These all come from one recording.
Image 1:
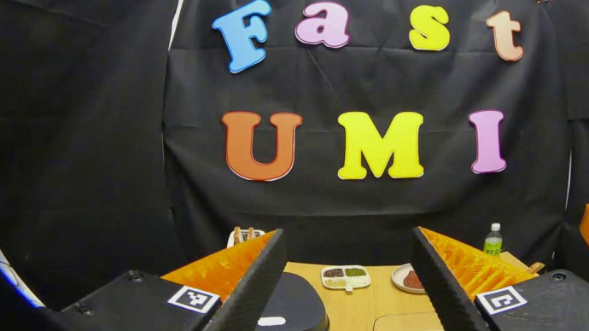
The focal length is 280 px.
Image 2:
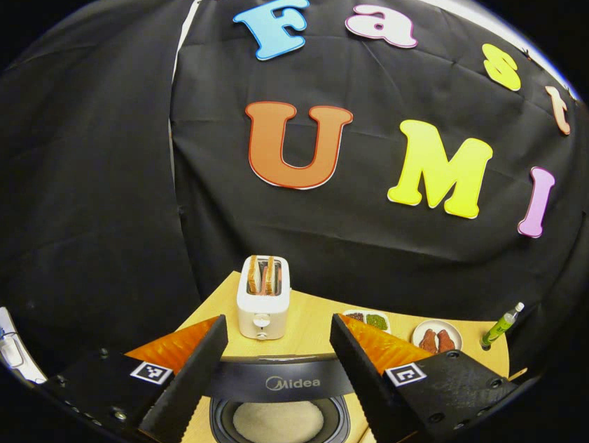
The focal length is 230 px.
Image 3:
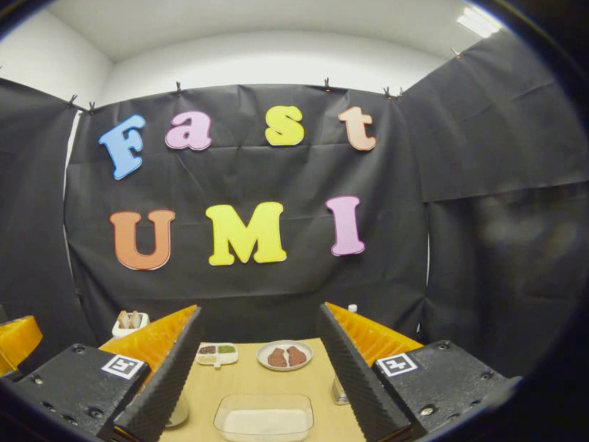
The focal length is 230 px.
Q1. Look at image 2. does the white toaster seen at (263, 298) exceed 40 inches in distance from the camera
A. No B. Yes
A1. A

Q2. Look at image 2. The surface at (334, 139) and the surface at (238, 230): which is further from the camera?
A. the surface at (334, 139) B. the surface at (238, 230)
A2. B

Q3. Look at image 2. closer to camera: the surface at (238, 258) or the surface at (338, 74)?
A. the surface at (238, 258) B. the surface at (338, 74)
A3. B

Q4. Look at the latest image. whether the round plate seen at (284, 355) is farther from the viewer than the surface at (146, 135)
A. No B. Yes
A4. A

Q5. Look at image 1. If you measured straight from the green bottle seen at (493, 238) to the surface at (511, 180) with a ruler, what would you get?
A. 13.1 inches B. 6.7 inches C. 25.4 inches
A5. A

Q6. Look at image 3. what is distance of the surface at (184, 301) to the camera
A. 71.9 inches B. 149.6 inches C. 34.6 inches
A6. C

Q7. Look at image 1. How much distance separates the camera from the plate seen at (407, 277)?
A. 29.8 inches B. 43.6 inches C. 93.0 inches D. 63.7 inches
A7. A

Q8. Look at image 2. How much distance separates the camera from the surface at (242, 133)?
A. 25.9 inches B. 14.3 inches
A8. A

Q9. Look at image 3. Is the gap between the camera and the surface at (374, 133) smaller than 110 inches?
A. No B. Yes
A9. B

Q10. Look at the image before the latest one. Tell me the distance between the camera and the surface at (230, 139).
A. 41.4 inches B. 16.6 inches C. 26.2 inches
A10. C

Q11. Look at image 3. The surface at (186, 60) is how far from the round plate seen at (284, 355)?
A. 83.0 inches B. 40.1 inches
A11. A

